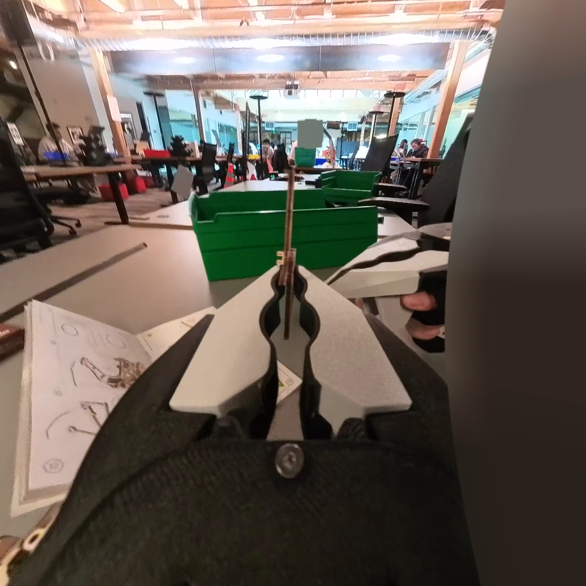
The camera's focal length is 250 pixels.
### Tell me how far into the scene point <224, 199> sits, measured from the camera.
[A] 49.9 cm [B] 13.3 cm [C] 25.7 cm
[A]

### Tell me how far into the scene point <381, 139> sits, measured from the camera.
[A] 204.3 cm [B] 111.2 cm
[A]

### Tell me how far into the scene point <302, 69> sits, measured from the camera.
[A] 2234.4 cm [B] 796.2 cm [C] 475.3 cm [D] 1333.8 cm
[C]

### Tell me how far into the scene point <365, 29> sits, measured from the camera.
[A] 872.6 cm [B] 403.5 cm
[B]

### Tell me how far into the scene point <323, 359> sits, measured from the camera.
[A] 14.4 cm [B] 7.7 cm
[B]

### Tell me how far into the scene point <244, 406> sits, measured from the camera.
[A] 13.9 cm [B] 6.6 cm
[B]

